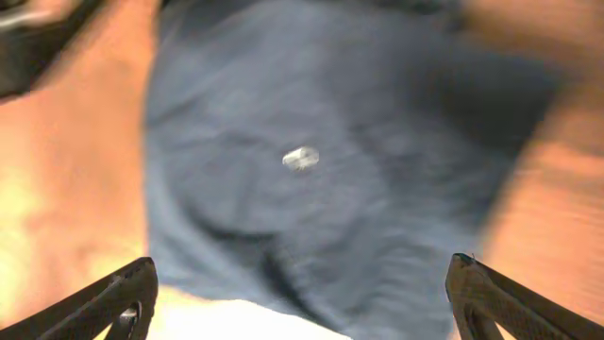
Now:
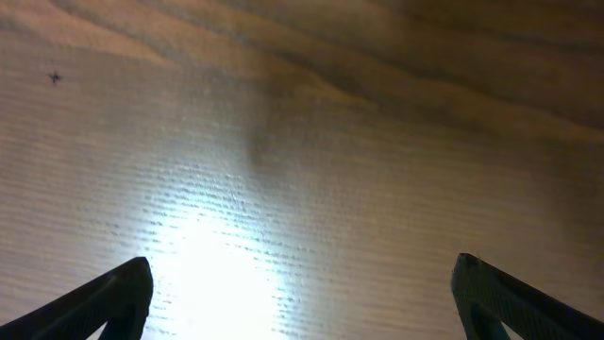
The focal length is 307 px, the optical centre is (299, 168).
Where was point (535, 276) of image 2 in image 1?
out of view
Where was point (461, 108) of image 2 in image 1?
out of view
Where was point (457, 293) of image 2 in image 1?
on the gripper
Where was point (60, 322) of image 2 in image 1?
on the gripper
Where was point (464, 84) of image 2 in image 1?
out of view
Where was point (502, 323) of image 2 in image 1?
on the gripper
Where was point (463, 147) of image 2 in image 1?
out of view
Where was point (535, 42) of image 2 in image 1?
out of view
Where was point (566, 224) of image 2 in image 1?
out of view
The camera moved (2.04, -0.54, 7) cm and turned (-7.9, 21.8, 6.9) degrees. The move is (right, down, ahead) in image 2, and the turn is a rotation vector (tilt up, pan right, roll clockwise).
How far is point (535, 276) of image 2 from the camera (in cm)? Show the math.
Match in image 1: out of view, so can't triangulate
Depth by eye ≈ 17.6 cm
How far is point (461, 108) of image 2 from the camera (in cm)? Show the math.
Match in image 1: out of view, so can't triangulate
Depth by eye ≈ 16.0 cm
